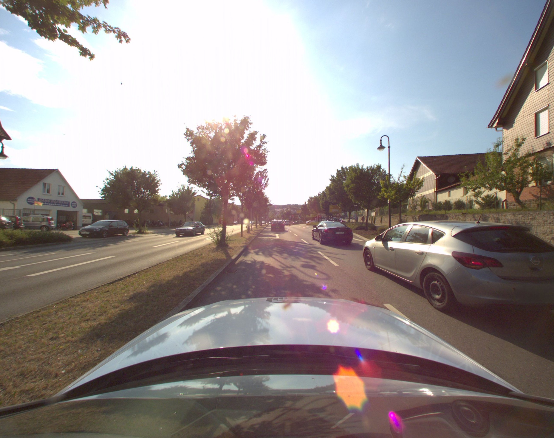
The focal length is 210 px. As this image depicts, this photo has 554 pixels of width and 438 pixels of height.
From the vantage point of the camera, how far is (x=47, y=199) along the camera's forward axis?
87.4 ft

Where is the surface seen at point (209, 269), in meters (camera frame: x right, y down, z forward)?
(-1.89, 1.40, 5.90)

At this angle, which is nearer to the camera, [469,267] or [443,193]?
[469,267]

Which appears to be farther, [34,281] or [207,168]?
[207,168]

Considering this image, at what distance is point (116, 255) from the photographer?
9.40 m

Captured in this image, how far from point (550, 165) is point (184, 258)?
826 inches

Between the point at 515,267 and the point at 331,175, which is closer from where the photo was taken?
the point at 515,267

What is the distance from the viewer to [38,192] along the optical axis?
25574mm

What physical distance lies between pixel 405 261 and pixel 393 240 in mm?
1014

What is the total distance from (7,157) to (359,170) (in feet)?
85.2

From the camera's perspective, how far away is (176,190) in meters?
35.7

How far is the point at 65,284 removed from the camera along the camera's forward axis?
5204 mm

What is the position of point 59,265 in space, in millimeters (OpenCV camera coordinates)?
(-7534, 1608, 7408)

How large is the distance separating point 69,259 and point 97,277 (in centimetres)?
463

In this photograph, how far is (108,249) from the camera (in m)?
11.5

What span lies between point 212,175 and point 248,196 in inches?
470

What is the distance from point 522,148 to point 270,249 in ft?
60.9

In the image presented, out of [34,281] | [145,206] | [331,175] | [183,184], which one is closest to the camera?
[34,281]

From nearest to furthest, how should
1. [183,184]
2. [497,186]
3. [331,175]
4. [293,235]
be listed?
[497,186], [293,235], [331,175], [183,184]

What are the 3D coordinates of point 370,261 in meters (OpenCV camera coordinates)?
(2.71, 1.22, 6.00)

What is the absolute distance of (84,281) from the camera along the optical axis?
537 cm

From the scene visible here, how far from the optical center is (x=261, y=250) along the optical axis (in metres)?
10.3

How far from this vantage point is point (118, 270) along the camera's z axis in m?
6.56
